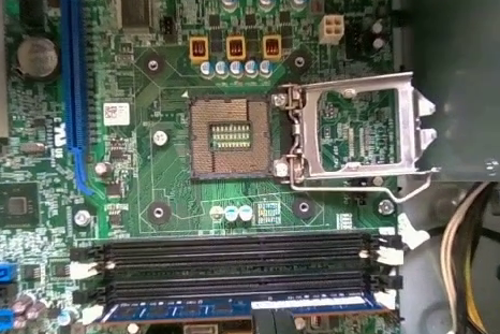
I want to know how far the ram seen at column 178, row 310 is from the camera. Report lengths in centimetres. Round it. 20 cm
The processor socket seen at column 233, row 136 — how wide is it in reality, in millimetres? 40 mm
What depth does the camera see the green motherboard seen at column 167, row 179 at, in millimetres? 217 mm
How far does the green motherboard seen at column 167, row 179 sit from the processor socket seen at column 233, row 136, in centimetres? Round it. 4 cm
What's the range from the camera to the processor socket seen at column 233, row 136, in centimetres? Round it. 22 cm
